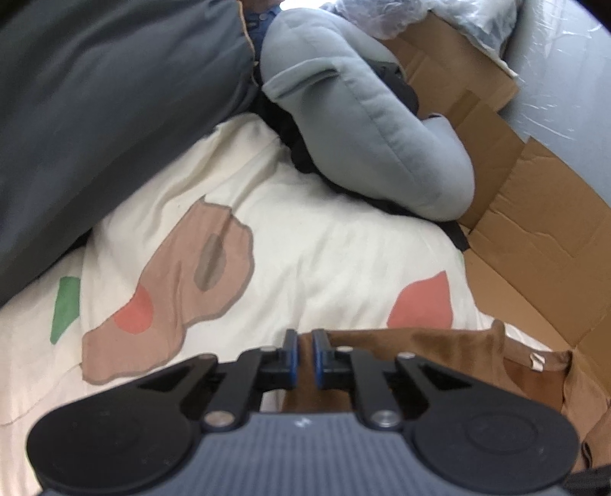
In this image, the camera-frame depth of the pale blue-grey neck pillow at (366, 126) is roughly seven inches.
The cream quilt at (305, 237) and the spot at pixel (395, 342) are three inches apart.
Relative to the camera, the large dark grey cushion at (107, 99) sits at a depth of five inches.
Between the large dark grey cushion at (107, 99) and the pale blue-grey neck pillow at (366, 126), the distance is seven inches.
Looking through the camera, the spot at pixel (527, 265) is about thirteen inches away.
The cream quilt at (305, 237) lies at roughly seven inches from the camera.
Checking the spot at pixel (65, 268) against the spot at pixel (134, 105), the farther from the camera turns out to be the spot at pixel (65, 268).
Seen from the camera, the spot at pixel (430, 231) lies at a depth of nine inches.
